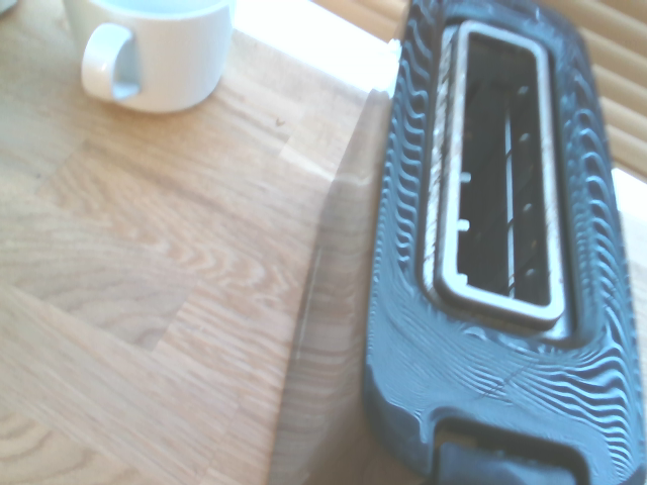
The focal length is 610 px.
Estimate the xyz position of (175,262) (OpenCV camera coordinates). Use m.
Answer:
(-0.077, 0.013, 0.316)

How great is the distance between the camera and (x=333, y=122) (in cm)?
39.5

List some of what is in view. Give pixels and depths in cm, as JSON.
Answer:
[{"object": "white mug", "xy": [173, 56], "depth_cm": 32.8}]

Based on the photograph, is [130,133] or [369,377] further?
[130,133]

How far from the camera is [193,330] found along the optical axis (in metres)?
0.30

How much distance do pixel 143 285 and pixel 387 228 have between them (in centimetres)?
17.1

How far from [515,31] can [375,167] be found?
9.7 centimetres

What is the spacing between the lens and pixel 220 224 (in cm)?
33.5

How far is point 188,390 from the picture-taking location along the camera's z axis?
283mm

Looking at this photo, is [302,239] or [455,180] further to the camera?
[302,239]

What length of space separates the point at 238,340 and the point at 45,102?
0.589 ft

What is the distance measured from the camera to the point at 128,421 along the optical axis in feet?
0.89

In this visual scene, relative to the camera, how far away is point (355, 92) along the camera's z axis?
0.41 meters

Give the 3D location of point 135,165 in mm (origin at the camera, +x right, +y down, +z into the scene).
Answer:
(-105, -40, 343)

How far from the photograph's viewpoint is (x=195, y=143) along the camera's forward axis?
1.183 ft

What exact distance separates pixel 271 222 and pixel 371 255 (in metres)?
0.18

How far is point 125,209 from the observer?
327 millimetres

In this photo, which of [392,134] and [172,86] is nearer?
[392,134]
